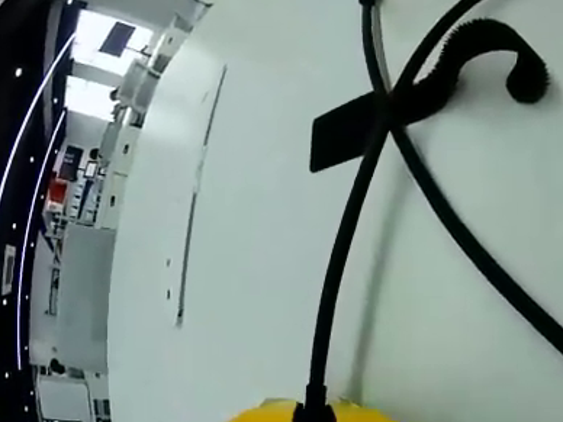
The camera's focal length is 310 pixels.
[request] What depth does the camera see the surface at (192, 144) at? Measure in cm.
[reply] 35.5 cm
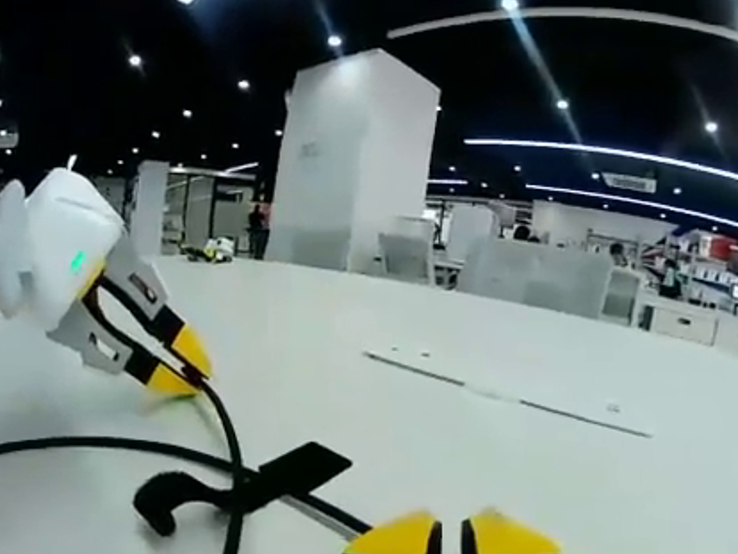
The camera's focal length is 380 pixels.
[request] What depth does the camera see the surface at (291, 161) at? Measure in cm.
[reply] 338.9 cm
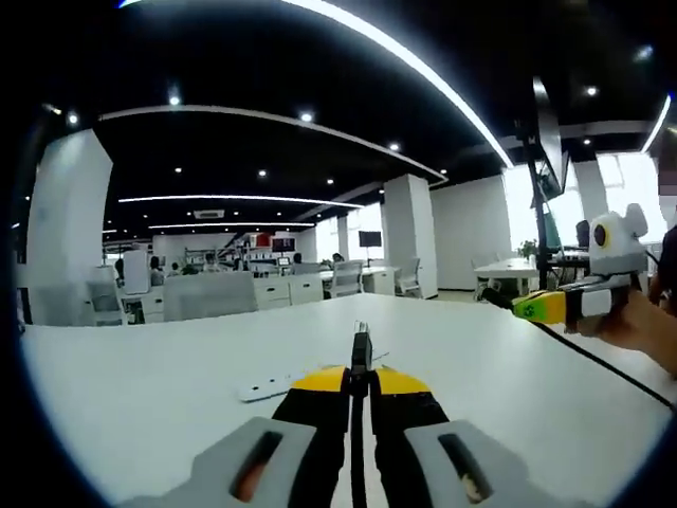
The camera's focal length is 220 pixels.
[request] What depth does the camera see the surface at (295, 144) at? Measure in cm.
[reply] 334.9 cm
